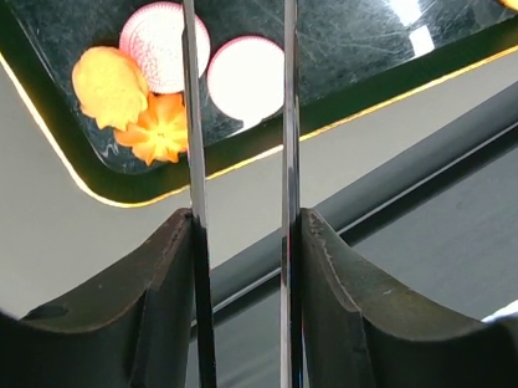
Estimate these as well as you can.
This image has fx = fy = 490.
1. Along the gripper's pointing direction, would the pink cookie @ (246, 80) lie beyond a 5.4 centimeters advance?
Yes
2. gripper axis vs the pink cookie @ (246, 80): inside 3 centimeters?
No
